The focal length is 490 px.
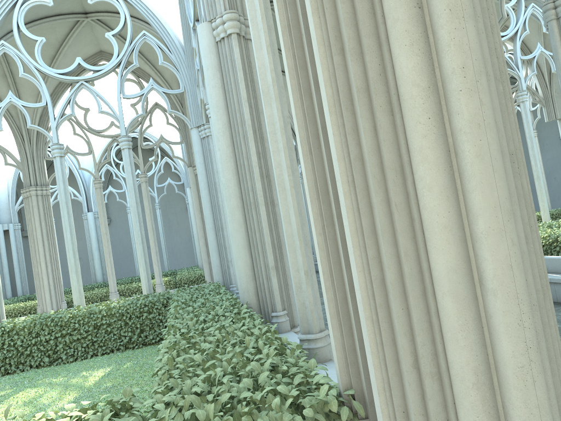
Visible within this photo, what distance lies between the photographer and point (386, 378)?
1560 mm

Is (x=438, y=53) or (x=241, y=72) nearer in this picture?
(x=438, y=53)

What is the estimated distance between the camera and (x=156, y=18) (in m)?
9.90

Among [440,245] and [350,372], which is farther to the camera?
[350,372]

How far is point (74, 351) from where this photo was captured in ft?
27.3

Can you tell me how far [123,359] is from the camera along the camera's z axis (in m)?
7.68

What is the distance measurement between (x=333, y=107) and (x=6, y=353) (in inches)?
327

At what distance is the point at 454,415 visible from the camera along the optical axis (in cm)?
147

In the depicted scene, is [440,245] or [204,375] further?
[204,375]

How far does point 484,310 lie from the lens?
1.43 metres

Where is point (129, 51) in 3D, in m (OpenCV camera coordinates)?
(-3.05, -3.21, 9.79)

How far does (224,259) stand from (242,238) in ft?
14.7

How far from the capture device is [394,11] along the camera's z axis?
1.50 m

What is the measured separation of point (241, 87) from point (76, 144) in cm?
2069

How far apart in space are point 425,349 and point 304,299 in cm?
226

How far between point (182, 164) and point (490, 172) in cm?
2207

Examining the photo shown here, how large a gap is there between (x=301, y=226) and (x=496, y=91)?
7.66 ft

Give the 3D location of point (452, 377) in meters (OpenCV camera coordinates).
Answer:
(0.52, 0.50, 1.46)

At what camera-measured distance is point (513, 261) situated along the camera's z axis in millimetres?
1375

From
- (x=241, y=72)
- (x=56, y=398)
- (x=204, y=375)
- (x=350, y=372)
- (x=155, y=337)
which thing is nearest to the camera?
(x=350, y=372)

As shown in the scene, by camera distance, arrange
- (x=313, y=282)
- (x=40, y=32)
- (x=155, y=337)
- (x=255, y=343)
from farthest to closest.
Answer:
(x=40, y=32)
(x=155, y=337)
(x=313, y=282)
(x=255, y=343)

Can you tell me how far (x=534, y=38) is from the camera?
16.6m

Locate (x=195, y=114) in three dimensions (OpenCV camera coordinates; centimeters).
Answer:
(-173, -196, 988)
